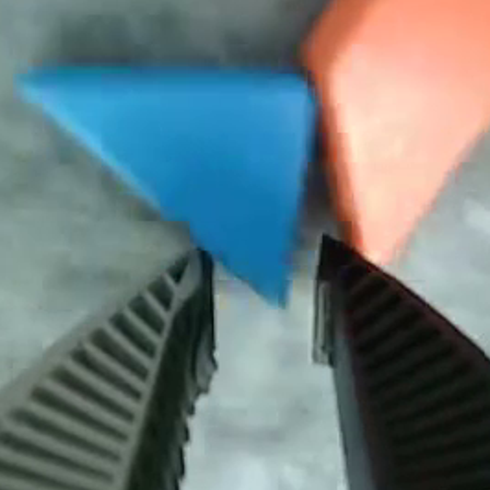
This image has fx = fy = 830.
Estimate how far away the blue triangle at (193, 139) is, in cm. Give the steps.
Actual size ≈ 2.3 cm
Endpoints: (143, 200), (253, 68)
Size in the image = sqrt((253 - 143)^2 + (200 - 68)^2) = 172 px
Depth = focal length * actual size / size in the image = 830 * 2.3 / 172 = 11.1 cm
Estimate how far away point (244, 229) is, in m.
0.115
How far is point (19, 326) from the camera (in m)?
0.124
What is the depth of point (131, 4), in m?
0.108
